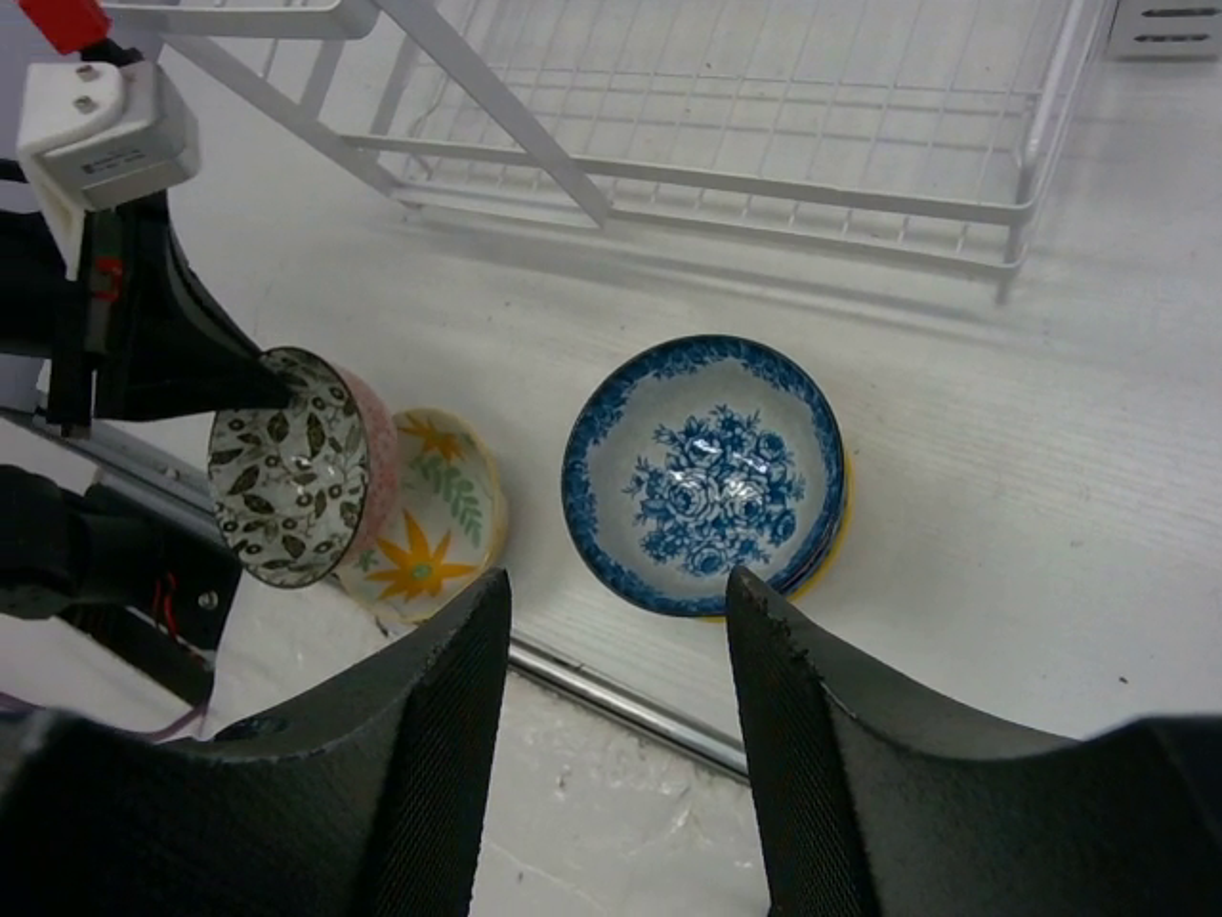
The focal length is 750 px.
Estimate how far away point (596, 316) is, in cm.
45.0
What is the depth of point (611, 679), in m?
0.410
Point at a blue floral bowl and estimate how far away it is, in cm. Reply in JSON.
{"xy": [707, 453], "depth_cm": 34.2}
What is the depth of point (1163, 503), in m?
0.321
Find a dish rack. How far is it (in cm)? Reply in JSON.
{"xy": [888, 132], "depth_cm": 39.7}
